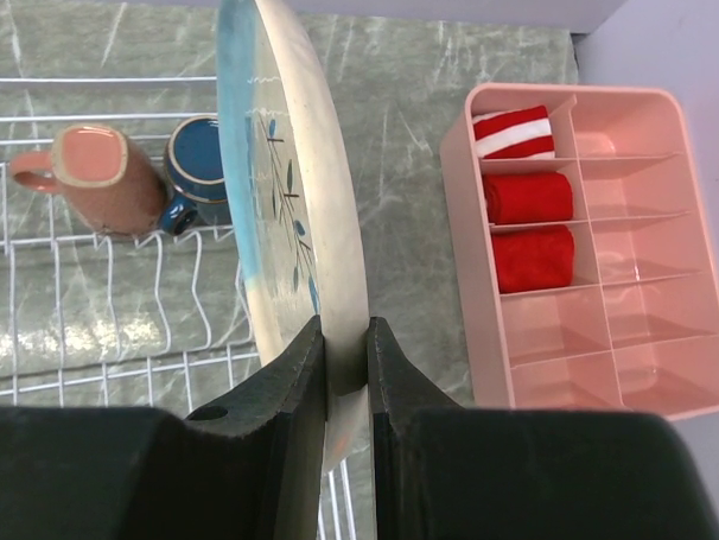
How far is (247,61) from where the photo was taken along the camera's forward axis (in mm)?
224

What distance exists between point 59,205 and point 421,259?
0.318 meters

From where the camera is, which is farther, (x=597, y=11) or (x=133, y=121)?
(x=597, y=11)

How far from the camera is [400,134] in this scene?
1.534ft

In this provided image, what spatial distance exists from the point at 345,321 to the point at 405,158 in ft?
1.203

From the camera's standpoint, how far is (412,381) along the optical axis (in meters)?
0.092

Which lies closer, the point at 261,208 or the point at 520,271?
the point at 261,208

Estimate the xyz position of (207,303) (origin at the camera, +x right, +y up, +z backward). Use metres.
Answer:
(-0.130, -0.028, -0.400)

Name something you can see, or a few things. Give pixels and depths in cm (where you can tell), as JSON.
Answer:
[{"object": "cream-and-light-blue plate", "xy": [287, 190]}, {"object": "dark blue mug", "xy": [208, 165], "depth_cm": 31.4}, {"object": "pink mug", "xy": [89, 177], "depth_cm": 28.7}]

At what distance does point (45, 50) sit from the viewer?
15.76 inches

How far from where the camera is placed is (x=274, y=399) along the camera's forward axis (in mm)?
83

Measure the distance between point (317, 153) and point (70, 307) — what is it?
0.346 m

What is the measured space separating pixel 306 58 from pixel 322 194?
3.8 centimetres

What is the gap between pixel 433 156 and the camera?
1.550 feet

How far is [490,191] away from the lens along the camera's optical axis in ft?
1.382

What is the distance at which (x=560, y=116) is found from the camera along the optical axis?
437 mm

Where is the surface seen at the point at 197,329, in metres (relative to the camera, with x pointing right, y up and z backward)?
(-0.137, -0.050, -0.395)

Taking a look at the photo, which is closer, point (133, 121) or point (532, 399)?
point (133, 121)
